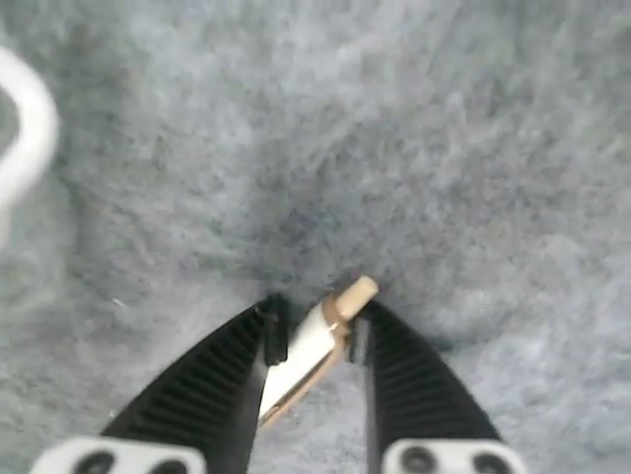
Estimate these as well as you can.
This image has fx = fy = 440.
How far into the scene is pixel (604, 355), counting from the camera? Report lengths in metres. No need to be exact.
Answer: 0.13 metres
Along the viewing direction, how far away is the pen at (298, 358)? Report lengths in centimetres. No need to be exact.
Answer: 11 centimetres
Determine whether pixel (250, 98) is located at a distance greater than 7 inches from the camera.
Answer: no
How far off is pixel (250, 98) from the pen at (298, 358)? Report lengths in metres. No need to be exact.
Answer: 0.06 metres
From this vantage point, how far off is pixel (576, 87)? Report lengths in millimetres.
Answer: 92 millimetres
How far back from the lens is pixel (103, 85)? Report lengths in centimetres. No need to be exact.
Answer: 9 centimetres
